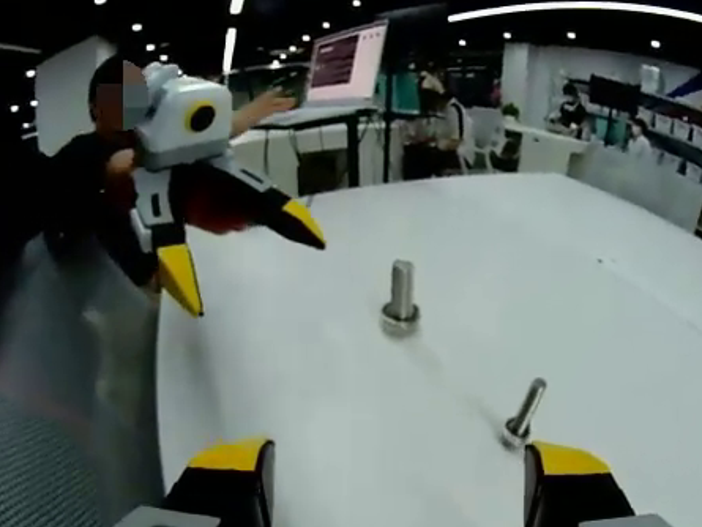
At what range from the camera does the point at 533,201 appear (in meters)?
0.677

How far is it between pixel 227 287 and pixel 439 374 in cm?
26.4

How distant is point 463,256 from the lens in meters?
0.429

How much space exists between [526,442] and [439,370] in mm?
93

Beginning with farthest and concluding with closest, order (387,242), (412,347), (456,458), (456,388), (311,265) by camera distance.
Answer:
1. (387,242)
2. (311,265)
3. (412,347)
4. (456,388)
5. (456,458)

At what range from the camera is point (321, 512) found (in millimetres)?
154

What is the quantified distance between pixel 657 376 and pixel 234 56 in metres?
5.420

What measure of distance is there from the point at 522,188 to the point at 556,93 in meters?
4.281

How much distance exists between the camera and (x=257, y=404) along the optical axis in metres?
0.230

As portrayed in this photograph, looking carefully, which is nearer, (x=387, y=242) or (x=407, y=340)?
(x=407, y=340)

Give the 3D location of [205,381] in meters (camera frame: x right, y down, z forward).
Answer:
(-0.125, 0.095, 0.252)

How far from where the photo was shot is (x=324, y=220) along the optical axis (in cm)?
56.2

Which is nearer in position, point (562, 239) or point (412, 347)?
point (412, 347)

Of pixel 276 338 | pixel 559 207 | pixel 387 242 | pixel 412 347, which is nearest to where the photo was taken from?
pixel 412 347

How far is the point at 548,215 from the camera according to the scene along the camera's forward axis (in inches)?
23.22

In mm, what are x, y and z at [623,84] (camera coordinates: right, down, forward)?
(2812, -2082, 2320)

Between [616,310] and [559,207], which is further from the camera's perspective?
[559,207]

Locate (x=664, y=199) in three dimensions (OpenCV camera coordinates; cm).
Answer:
(94.2, -23.8, 67.6)

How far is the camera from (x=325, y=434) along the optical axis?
0.672ft

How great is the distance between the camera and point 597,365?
0.767ft

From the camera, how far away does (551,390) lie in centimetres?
21.9

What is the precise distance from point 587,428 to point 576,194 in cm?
80.9

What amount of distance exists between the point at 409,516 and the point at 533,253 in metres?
0.404
